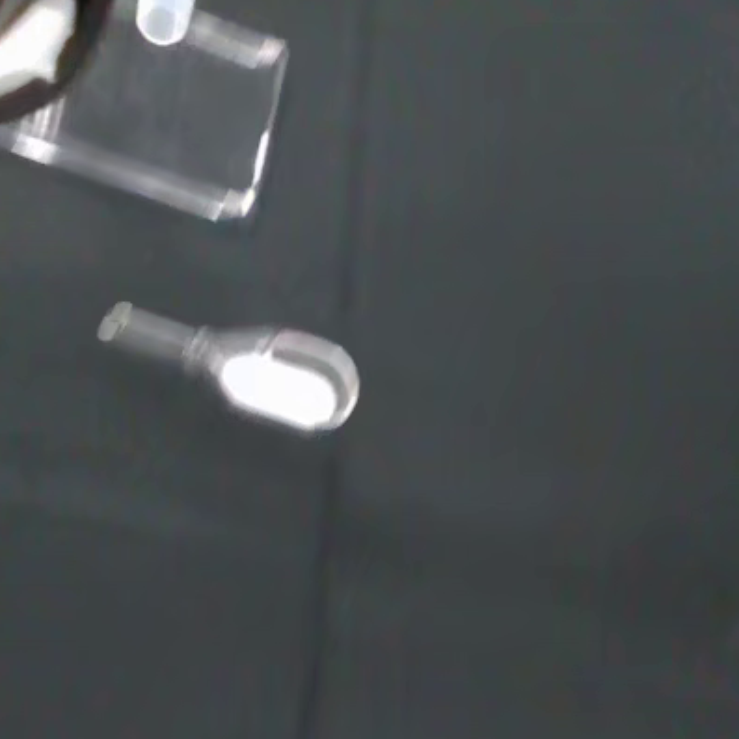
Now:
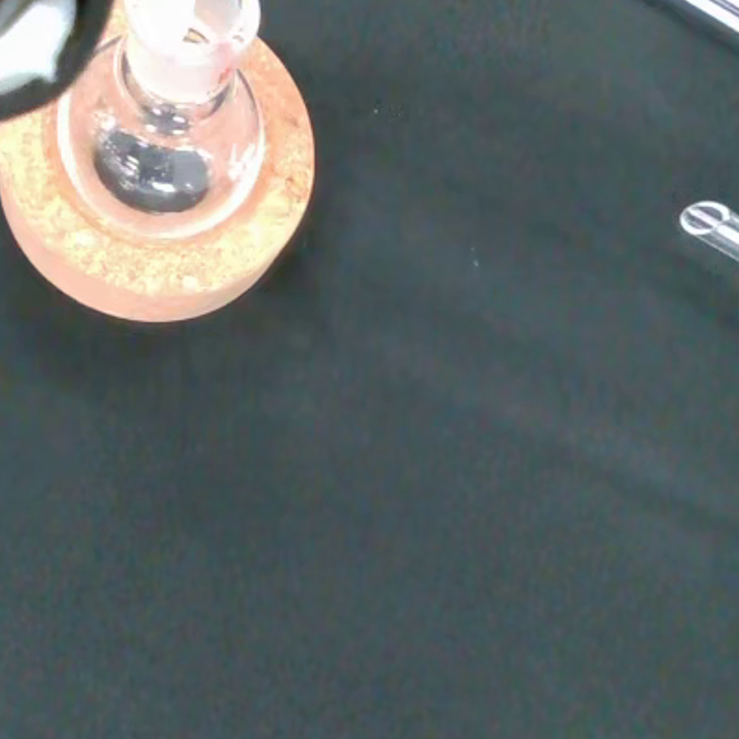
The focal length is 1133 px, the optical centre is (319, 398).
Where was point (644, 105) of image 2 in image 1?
[69, 248]
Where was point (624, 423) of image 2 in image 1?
[78, 484]
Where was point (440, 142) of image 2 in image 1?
out of view
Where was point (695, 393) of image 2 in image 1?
[135, 452]
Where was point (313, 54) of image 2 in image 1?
out of view
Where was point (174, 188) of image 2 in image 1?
out of view
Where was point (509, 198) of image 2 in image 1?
out of view
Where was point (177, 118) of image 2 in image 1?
out of view
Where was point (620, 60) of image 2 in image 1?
[45, 219]
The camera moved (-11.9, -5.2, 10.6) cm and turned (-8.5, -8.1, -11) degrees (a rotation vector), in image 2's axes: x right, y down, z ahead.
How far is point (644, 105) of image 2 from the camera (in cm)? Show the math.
Match in image 1: (69, 248)
Lens distortion: small
Without the rotation = (69, 248) rotated by (8.5, 8.1, 11) degrees = (276, 47)
Shift in x = 276 − 644 = -368 px
Pixels from centre = 276 − 319 = -43 px
Depth = (focal length × move right − pixels from centre × move ahead) / shift = (1133 × (-11.9) − (-43) × 10.6) / (-368) = (-13482.7 − (-455.8)) / (-368) = -13026.9 / (-368) = 35.4 cm
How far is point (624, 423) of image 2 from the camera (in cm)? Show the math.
Match in image 1: (78, 484)
Lens distortion: small
Without the rotation = (78, 484) rotated by (8.5, 8.1, 11) degrees = (245, 285)
Shift in x = 245 − 624 = -379 px
Pixels from centre = 245 − 319 = -74 px
Depth = (focal length × move right − pixels from centre × move ahead) / shift = (1133 × (-11.9) − (-74) × 10.6) / (-379) = (-13482.7 − (-784.4)) / (-379) = -12698.3 / (-379) = 33.5 cm
